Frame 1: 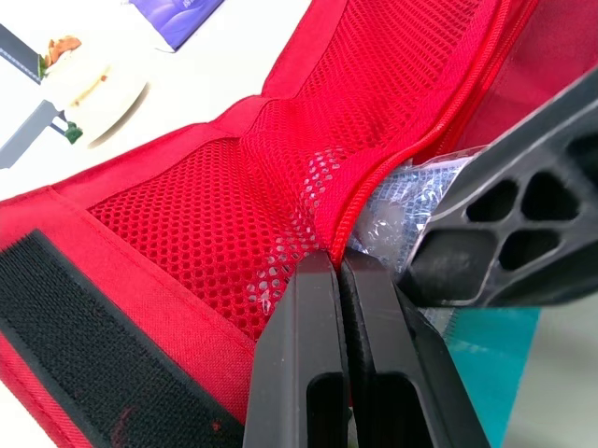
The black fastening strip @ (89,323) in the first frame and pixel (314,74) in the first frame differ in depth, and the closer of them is the black fastening strip @ (89,323) in the first frame.
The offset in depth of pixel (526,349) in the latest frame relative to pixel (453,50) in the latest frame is -1 inch.
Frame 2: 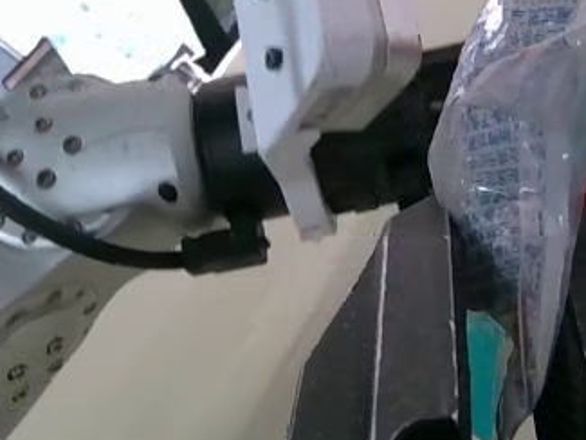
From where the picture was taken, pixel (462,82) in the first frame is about 5 inches away.
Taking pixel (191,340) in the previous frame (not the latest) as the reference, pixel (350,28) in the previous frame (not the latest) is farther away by 4 inches.
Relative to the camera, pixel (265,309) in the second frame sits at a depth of 14 inches.
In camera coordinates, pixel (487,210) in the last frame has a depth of 3 inches.
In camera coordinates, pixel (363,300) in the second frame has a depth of 3 inches.
